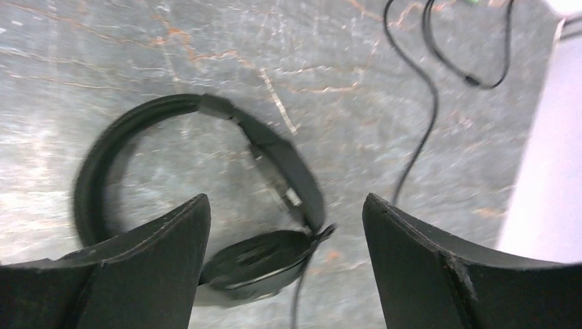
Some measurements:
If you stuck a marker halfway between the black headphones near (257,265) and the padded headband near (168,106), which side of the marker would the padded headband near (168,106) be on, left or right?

left

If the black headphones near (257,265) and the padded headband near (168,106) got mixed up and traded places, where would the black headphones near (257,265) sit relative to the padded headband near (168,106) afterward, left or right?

left

